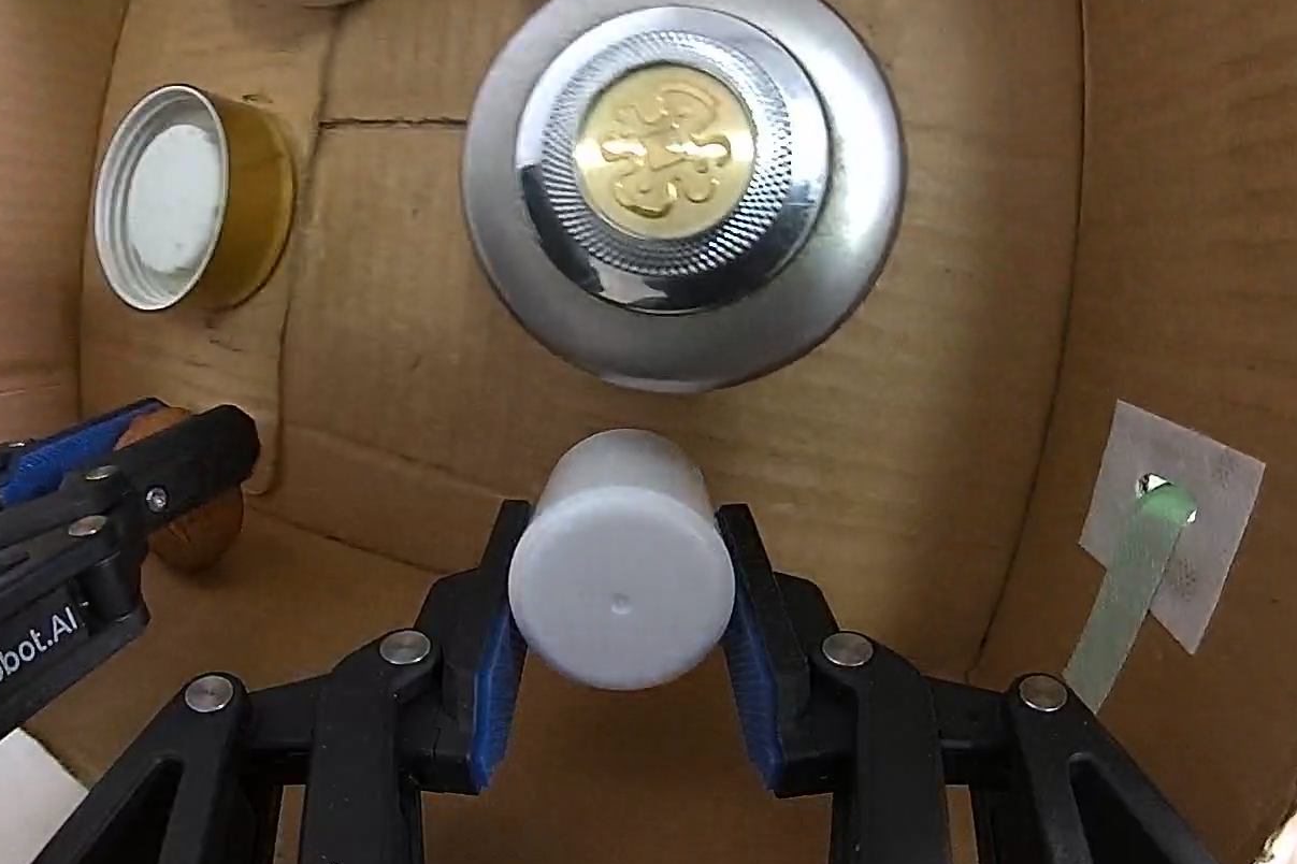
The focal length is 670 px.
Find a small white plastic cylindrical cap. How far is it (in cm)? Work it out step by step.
Pixel: (618, 590)
Edge pixels: (509, 600), (717, 529)
Apparent span = sqrt((717 - 509)^2 + (600 - 529)^2) = 220 px
Real span ≈ 3.0 cm
Distance = focal length * real span / apparent span = 670 * 3.0 / 220 = 9.1 cm
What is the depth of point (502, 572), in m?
0.093
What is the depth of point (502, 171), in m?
0.092
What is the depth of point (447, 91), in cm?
14.6
